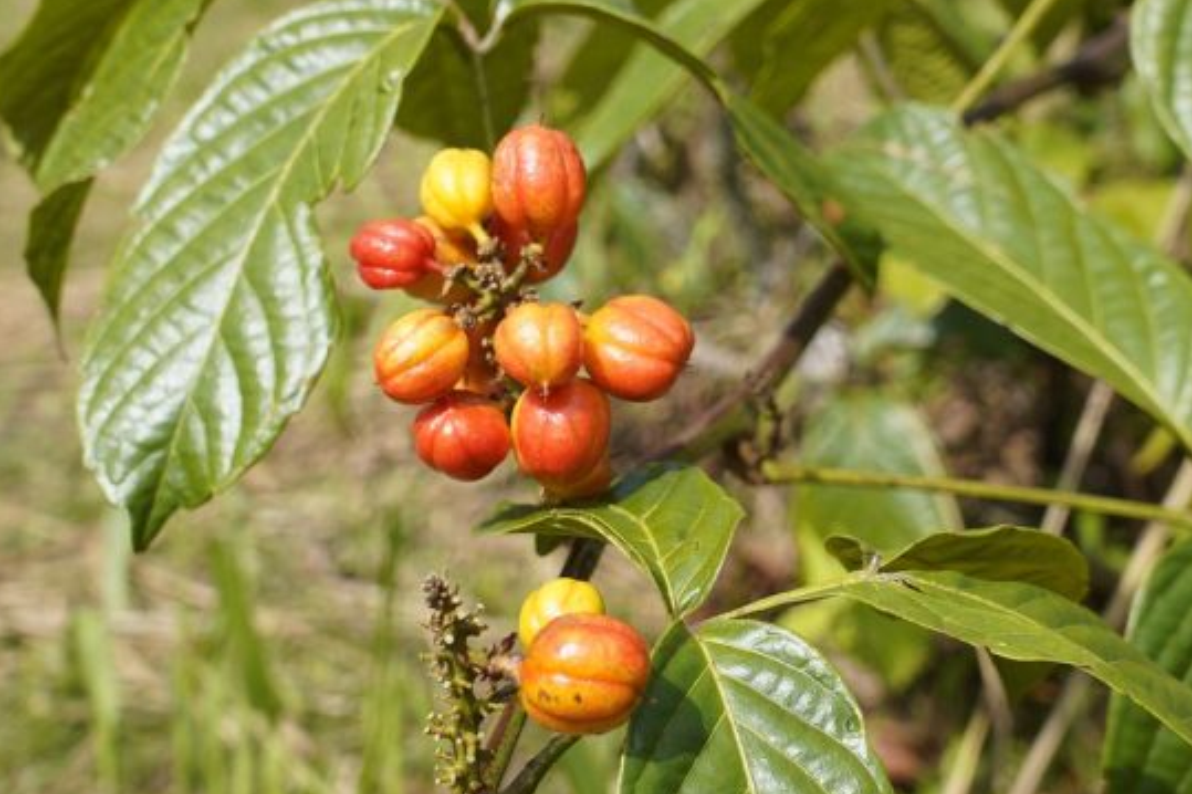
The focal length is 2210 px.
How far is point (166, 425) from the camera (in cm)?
33.5
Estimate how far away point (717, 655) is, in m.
0.307
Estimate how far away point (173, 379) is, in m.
0.337
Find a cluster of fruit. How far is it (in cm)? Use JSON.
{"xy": [503, 326], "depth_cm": 31.4}
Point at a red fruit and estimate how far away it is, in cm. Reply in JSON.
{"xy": [584, 673], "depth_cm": 28.6}
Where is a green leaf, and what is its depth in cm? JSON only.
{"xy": [239, 257], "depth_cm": 34.6}
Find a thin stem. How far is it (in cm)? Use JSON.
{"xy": [991, 494], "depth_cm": 40.4}
